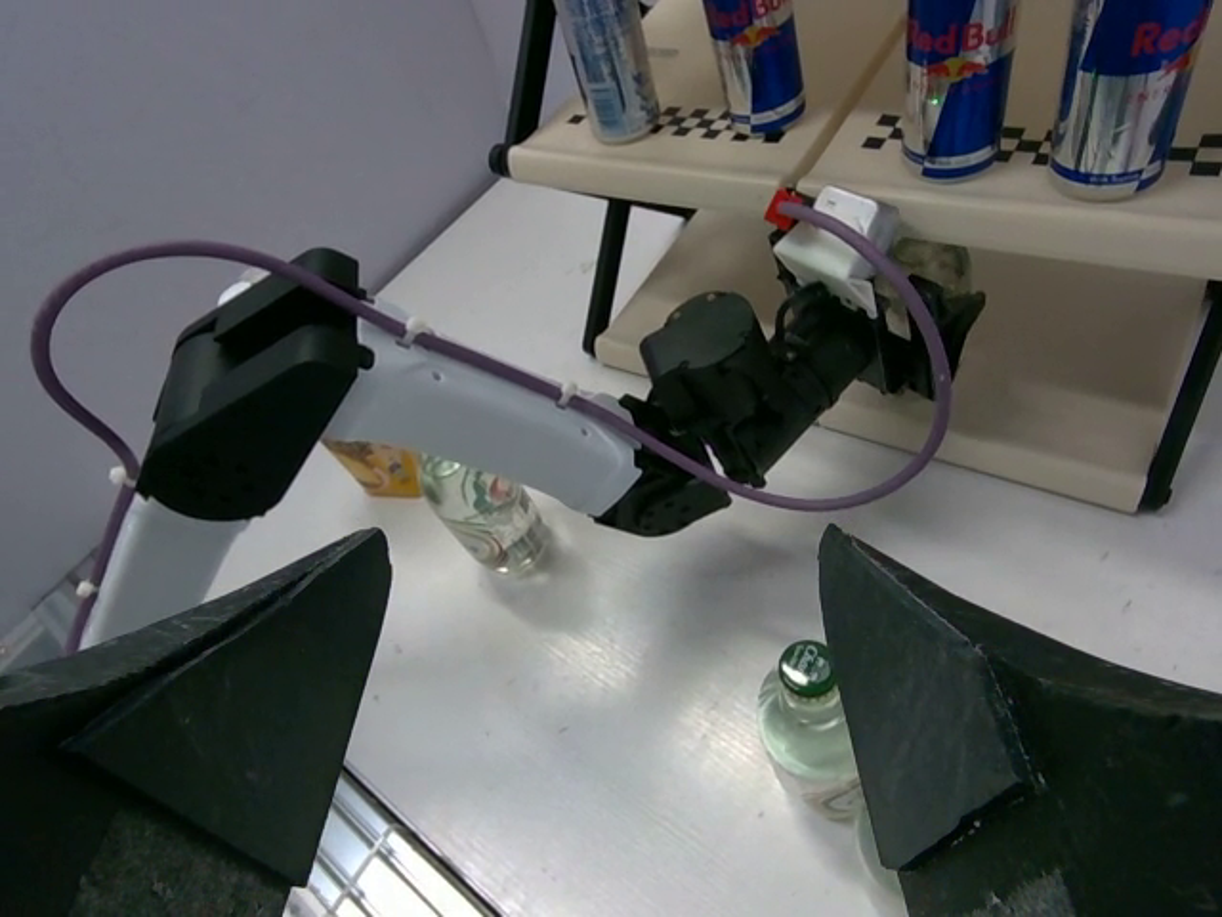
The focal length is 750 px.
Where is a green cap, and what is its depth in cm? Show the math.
Location: (808, 677)
Endpoints: (800, 643), (812, 699)
Apparent size = √((812 - 800)² + (699 - 643)²) = 57 px
Physical size ≈ 2.5 cm
Distance from the camera = focal length × physical size / apparent size = 750 × 2.5 / 57 = 32.9 cm
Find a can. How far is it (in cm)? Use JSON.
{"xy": [1131, 46], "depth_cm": 32.1}
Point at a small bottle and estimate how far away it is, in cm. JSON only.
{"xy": [804, 726], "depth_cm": 34.9}
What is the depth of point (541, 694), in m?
0.547
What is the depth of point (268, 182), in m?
0.791
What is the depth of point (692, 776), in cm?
48.4
